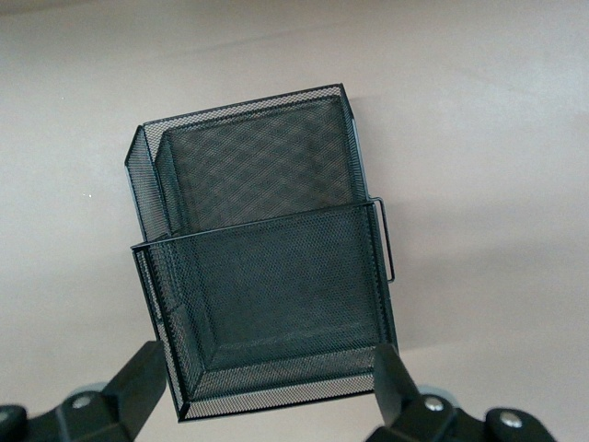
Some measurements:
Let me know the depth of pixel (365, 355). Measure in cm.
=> 44.3 cm
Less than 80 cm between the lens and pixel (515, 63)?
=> Yes
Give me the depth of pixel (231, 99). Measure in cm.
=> 48.4 cm
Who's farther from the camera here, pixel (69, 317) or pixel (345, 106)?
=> Pixel (69, 317)
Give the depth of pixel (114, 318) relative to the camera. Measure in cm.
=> 53.0 cm
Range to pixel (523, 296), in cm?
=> 50.4 cm
